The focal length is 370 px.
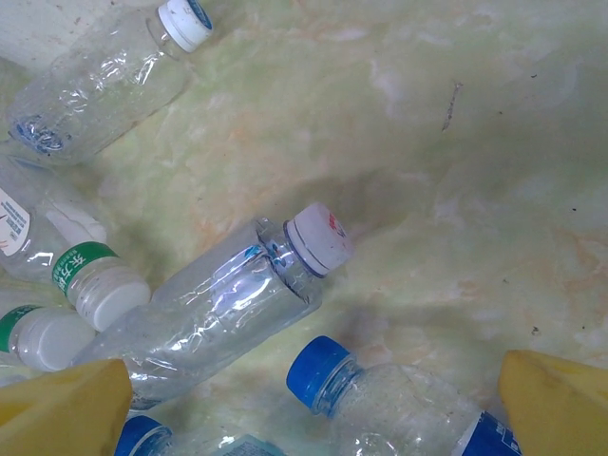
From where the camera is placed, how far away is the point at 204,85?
0.272 m

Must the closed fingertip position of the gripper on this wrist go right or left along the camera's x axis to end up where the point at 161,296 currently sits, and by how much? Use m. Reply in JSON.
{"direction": "left", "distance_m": 0.078}

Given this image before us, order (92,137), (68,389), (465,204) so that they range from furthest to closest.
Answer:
(92,137), (465,204), (68,389)

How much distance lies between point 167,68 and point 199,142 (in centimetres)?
5.3

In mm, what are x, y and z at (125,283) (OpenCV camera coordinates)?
(-112, 34, 227)

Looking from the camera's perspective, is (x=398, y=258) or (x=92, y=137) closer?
(x=398, y=258)

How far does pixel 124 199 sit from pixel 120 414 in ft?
0.751

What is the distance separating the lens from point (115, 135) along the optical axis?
0.959ft

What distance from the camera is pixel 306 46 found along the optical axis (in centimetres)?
24.0

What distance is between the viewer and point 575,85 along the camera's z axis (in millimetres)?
170

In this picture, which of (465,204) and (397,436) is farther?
(465,204)

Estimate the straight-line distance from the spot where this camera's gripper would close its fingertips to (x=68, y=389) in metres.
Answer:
0.053

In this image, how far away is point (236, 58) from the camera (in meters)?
0.264

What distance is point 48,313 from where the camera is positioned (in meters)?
0.237

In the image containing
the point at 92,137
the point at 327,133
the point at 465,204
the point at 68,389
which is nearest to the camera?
the point at 68,389

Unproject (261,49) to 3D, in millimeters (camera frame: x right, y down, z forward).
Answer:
(-31, -124, 255)

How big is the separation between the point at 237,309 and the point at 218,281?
0.051 ft

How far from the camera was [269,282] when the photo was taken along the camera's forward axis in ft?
0.538

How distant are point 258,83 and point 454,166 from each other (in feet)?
0.466

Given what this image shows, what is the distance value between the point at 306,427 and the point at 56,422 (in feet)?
0.494

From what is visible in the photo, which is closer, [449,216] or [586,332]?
[586,332]

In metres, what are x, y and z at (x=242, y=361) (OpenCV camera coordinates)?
(-0.038, 0.078, 0.217)

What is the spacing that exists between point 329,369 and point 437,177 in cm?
10.9

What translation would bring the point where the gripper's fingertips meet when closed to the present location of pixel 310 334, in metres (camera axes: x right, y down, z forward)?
(0.000, 0.022, 0.110)

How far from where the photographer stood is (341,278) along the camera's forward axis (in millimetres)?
201

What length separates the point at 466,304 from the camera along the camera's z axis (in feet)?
0.568

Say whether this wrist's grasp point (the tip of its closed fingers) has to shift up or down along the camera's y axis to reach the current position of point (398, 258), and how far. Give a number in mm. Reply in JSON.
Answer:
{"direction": "up", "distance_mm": 21}
